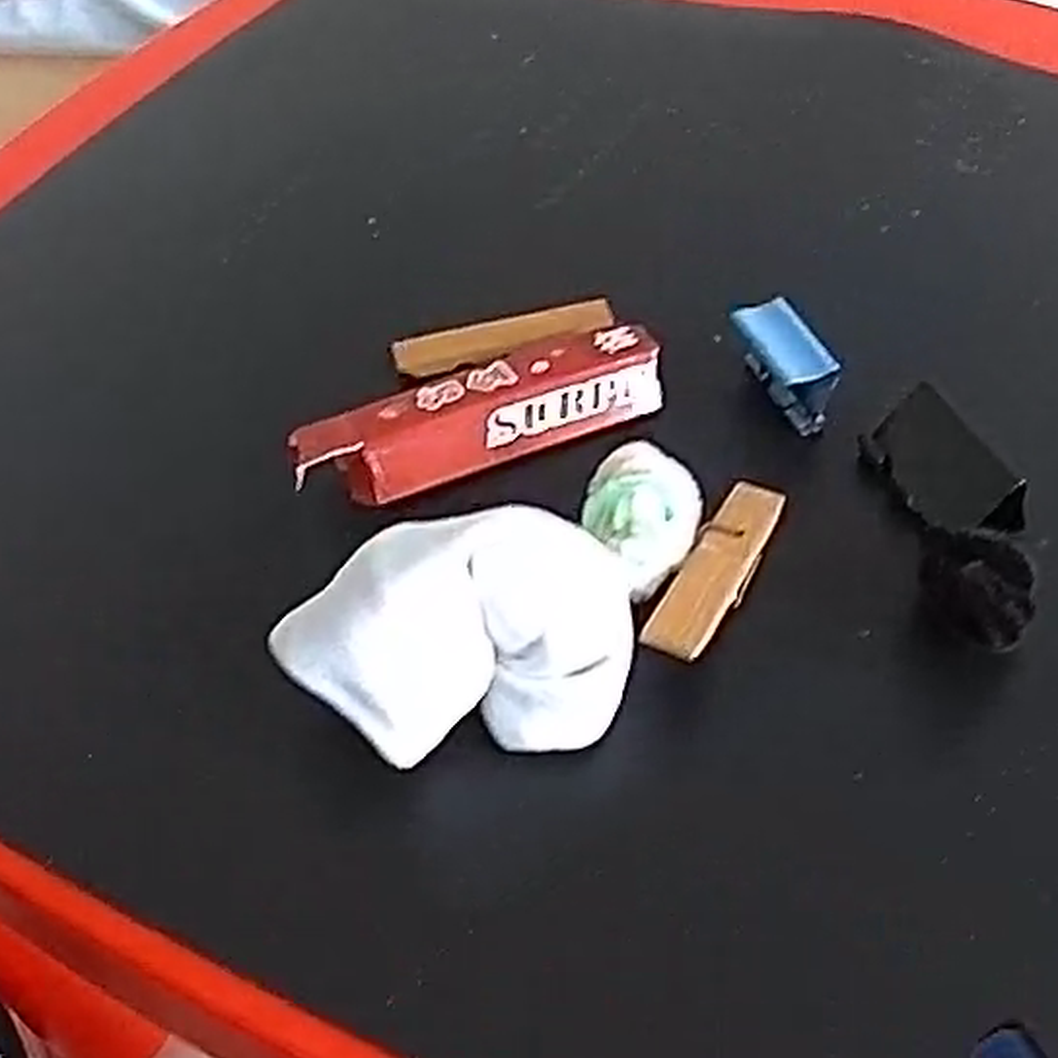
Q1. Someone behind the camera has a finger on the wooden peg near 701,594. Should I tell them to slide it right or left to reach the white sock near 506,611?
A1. left

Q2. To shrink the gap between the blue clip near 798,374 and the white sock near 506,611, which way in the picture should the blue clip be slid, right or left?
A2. left

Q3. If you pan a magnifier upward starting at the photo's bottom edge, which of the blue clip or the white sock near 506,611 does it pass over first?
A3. the white sock

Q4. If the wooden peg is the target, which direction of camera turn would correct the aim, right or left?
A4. right

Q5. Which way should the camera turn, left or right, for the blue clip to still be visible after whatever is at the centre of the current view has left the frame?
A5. right

